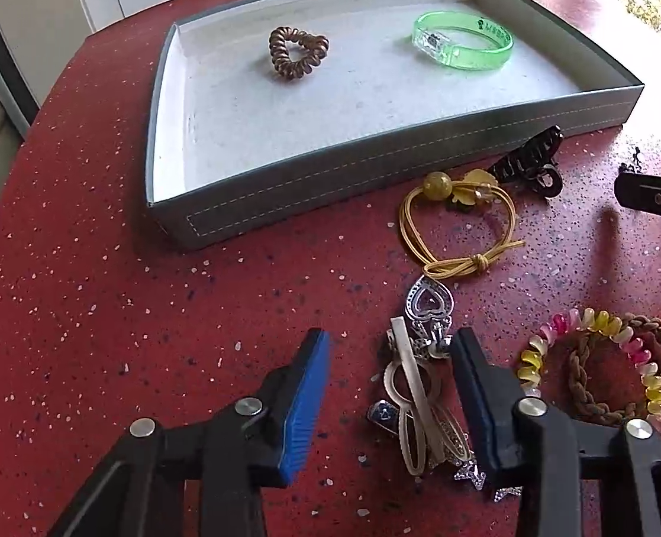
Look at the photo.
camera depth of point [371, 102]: 0.193 metres
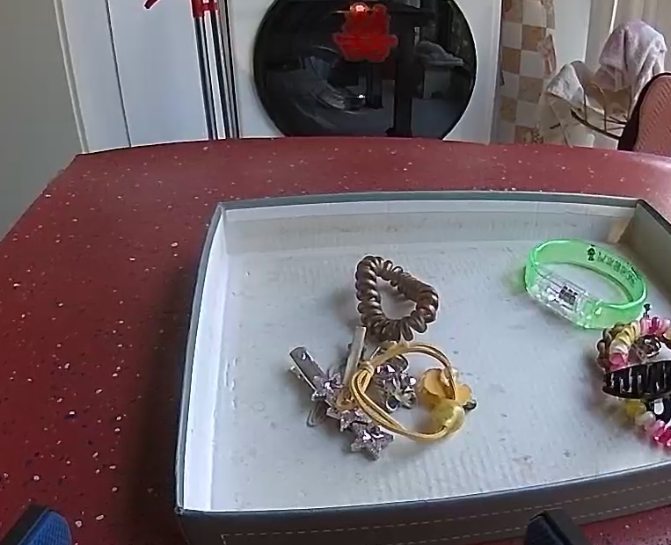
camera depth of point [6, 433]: 0.214 metres
